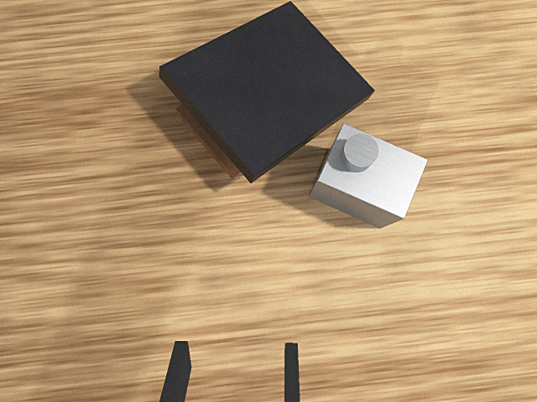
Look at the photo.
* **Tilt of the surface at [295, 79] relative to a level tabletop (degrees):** 19°
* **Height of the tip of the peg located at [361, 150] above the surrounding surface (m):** 0.016 m
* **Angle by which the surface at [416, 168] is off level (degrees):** 0°
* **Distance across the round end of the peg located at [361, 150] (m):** 0.023 m
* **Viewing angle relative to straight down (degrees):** 10°
